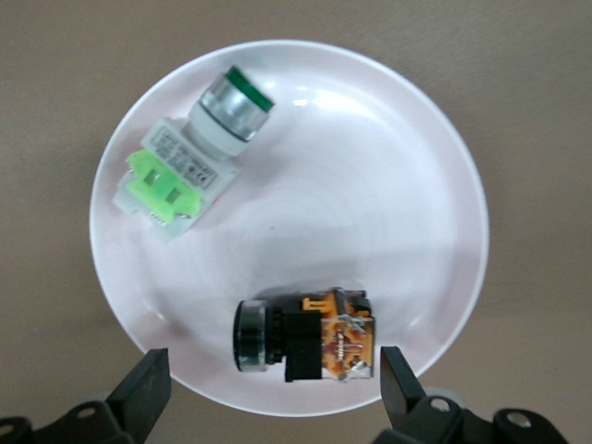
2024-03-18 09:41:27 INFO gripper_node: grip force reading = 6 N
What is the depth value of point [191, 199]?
0.152 m
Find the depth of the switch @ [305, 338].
0.169 m
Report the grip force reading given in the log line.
The grip force reading is 6 N.
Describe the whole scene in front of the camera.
A round white plate sits on a plain brown surface, with two push-button style switches lying on it. One has a white body with a green cap and a bright green part, and the other is black with a translucent orange section. Two black gripper fingers reach in from the bottom corners.
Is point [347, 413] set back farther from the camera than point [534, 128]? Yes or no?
Yes
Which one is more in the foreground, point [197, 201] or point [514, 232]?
Point [197, 201]
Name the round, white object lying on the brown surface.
A plate
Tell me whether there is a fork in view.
No, there is no fork in view.
